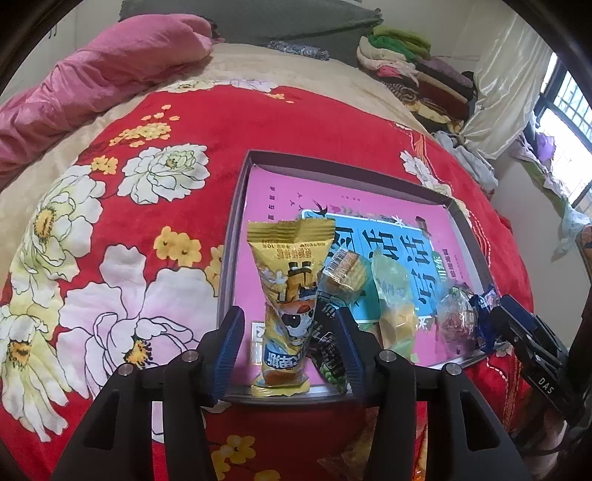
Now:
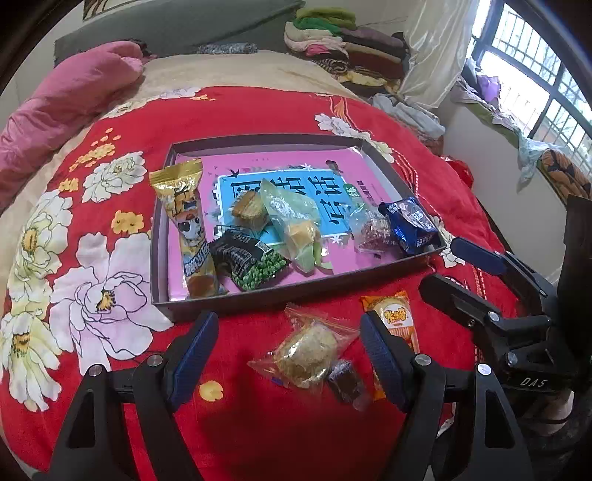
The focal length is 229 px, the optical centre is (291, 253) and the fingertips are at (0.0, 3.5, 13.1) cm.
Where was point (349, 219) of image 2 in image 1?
[437, 301]
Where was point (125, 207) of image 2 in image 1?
[176, 223]
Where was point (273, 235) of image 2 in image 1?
[363, 309]
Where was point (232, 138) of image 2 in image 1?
[320, 162]
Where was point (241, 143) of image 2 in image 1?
[331, 172]
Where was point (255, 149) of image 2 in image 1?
[345, 183]
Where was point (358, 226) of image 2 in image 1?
[447, 314]
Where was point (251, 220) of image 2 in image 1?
[351, 294]
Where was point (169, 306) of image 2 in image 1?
[235, 402]
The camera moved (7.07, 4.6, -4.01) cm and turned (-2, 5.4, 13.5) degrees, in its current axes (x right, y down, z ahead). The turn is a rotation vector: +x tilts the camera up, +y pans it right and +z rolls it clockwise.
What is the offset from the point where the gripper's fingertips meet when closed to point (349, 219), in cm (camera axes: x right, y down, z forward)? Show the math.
Match in image 1: (437, 301)
Lens distortion: too large to triangulate
Depth by eye ≈ 24.1 cm
Right of the camera ≈ 6.3 cm
Down from the camera ≈ -3.7 cm
Offset = (right, down, depth) - fingertips = (6.3, -3.7, 24.1) - (0.0, 3.5, 13.1) = (6.3, -7.2, 11.0) cm
Between the fingers? no
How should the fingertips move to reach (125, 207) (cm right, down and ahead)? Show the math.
Match in image 1: (176, 223)
Lens distortion: too large to triangulate
Depth by eye ≈ 20.4 cm
Right of the camera ≈ -18.7 cm
Down from the camera ≈ -5.2 cm
Offset = (right, down, depth) - fingertips = (-18.7, -5.2, 20.4) - (0.0, 3.5, 13.1) = (-18.7, -8.7, 7.3) cm
Between the fingers? no
